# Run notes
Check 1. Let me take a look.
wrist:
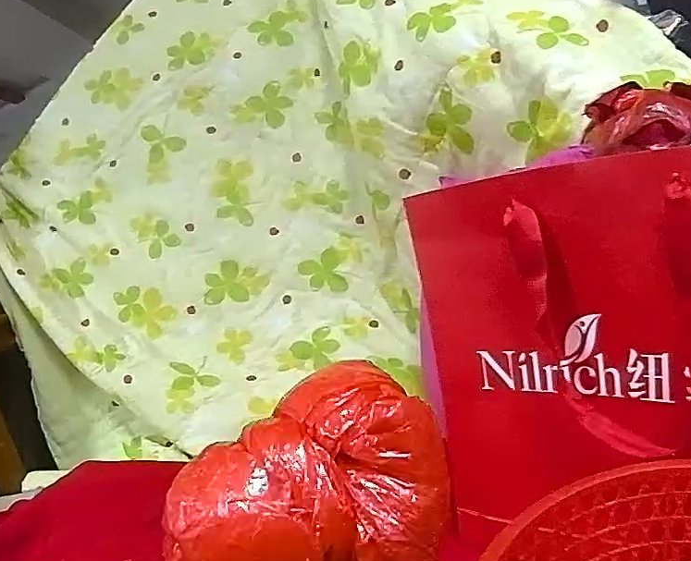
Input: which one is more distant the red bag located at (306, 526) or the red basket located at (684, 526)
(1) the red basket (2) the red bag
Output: (1)
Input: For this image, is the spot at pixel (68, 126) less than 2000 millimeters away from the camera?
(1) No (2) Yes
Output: (2)
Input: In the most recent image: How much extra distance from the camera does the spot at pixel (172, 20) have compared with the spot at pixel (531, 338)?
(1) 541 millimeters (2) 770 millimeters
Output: (2)
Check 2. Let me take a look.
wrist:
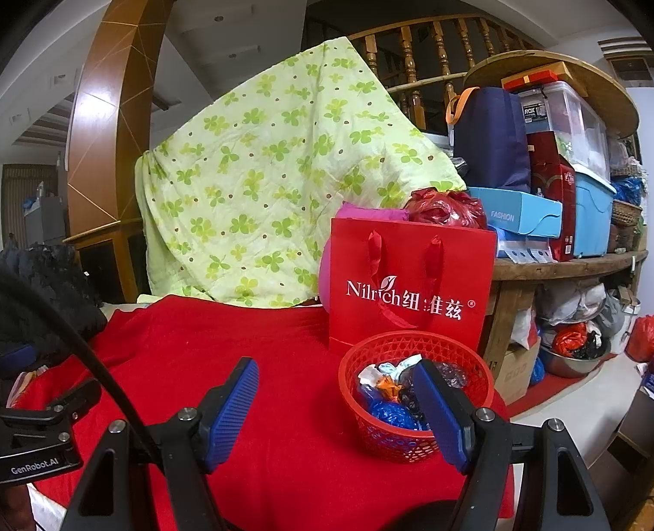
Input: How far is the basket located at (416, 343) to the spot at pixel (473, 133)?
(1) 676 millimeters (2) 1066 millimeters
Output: (1)
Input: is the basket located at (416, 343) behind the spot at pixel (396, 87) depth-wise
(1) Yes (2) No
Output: (2)
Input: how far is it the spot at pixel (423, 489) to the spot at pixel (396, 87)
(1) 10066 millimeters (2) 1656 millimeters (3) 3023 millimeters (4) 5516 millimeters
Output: (2)
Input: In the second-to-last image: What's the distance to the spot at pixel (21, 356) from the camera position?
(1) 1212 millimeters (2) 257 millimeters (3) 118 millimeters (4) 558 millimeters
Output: (1)
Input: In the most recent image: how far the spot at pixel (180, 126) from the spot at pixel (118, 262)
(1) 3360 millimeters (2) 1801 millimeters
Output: (1)
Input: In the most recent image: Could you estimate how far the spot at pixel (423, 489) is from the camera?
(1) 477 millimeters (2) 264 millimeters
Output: (2)
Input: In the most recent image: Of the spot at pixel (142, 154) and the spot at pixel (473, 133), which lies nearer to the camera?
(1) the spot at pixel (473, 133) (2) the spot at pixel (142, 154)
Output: (1)
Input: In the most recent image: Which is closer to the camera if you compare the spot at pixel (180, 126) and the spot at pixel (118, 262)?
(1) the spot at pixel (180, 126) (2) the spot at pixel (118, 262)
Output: (2)
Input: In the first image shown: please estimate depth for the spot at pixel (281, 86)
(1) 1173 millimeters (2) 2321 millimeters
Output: (1)
